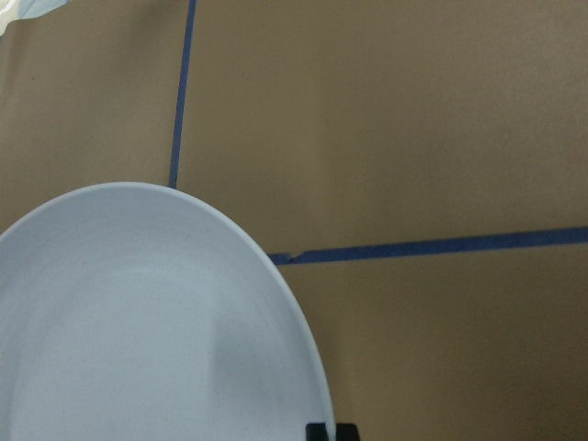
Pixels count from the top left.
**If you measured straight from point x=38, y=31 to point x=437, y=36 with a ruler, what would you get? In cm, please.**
59.8 cm

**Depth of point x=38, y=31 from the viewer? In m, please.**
0.634 m

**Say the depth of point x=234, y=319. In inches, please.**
8.6 in

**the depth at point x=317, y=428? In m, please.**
0.163 m

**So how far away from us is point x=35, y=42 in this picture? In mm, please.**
629 mm

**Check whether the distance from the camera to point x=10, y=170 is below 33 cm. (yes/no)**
no

